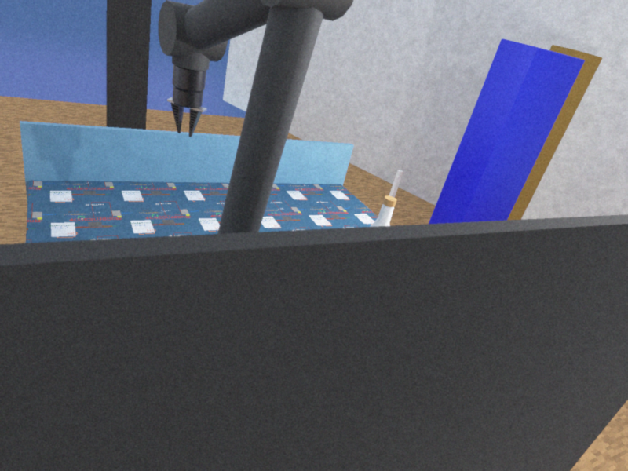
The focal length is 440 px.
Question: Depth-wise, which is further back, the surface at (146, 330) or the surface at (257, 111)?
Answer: The surface at (257, 111).

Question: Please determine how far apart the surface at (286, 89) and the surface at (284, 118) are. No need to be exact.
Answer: 54 millimetres.

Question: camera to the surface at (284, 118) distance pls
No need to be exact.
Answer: 756 millimetres.

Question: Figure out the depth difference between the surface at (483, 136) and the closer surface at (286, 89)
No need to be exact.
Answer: 1680 millimetres.

